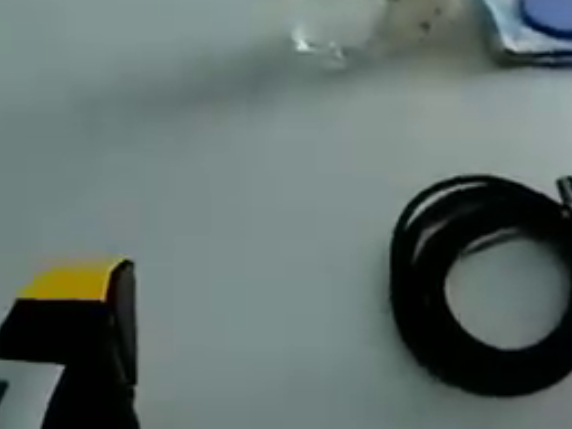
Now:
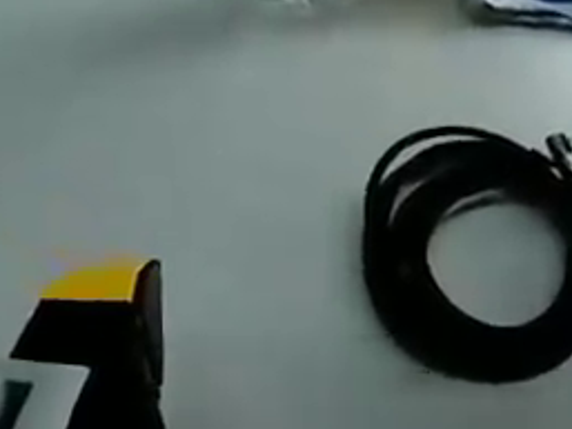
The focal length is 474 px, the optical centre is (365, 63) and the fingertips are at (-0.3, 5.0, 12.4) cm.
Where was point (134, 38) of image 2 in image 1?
[181, 95]
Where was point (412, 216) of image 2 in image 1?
[434, 254]
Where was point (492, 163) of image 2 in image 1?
[508, 206]
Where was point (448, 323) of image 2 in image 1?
[462, 347]
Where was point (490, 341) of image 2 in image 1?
[497, 362]
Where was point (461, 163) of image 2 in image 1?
[480, 206]
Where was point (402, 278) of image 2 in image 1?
[424, 308]
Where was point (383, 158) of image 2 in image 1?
[409, 206]
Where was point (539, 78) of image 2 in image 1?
[555, 118]
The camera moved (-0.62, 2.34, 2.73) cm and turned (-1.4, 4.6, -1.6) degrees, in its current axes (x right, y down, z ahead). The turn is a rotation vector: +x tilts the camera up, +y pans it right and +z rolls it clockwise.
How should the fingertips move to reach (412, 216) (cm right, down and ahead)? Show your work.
In image 1: (434, 254)
Lens distortion: too large to triangulate
Depth by eye ≈ 18.2 cm
Right of the camera ≈ 1.9 cm
Down from the camera ≈ 6.1 cm
Offset = (right, down, depth) - fingertips = (1.9, 6.1, 18.2) - (-0.3, 5.0, 12.4) = (2.2, 1.1, 5.8) cm
Would the fingertips close on that exact spot? no
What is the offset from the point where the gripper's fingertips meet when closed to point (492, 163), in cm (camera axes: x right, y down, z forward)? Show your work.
In image 1: (508, 206)
Lens distortion: too large to triangulate
Depth by eye ≈ 20.6 cm
Right of the camera ≈ 5.8 cm
Down from the camera ≈ 4.5 cm
Offset = (right, down, depth) - fingertips = (5.8, 4.5, 20.6) - (-0.3, 5.0, 12.4) = (6.1, -0.5, 8.2) cm
Would the fingertips close on that exact spot? no
